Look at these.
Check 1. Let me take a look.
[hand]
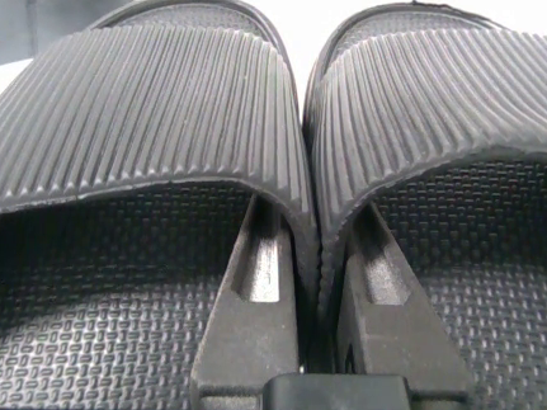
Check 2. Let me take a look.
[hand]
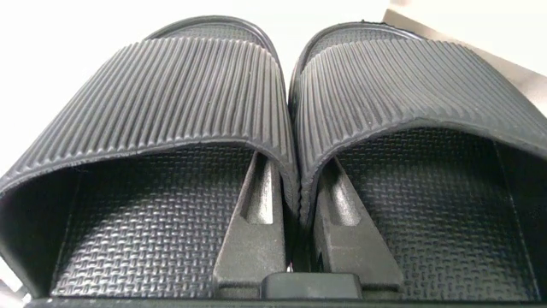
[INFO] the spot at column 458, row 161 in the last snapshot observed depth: 122mm
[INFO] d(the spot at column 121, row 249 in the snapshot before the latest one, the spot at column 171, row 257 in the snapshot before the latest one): 16mm
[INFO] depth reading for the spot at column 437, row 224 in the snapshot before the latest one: 118mm
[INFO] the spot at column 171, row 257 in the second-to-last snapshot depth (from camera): 120mm
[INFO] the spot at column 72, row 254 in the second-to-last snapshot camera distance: 123mm
